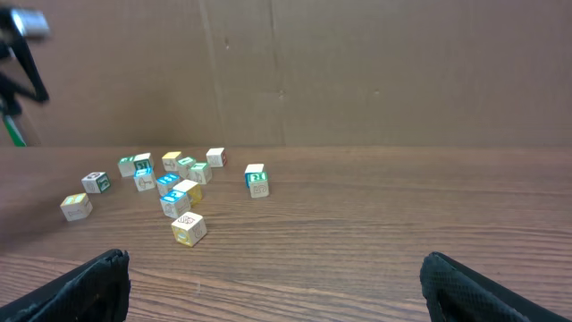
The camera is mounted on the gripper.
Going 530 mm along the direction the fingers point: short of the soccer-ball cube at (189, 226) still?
no
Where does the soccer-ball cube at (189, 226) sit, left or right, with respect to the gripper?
left
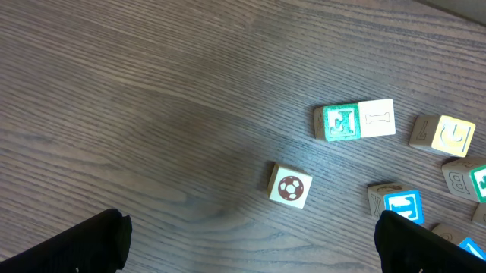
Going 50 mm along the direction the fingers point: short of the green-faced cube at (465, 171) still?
yes
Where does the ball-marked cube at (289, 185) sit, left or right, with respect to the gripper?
right
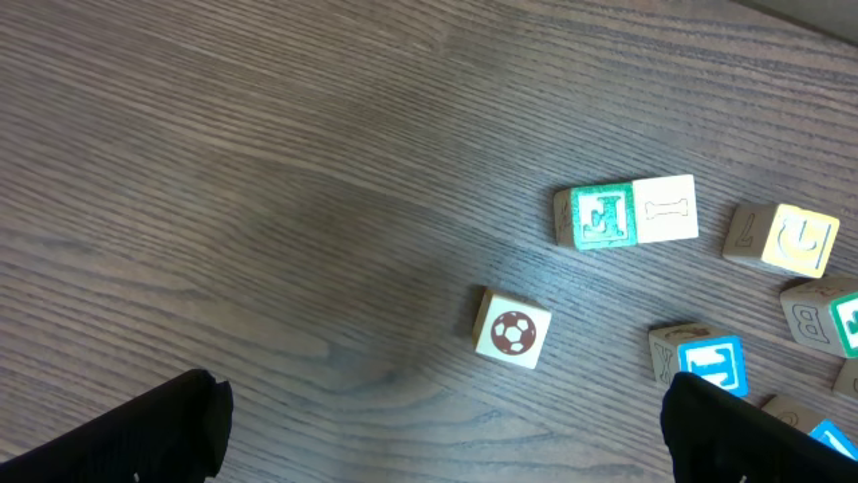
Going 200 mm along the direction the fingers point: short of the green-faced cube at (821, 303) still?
no
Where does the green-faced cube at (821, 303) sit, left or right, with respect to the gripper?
right
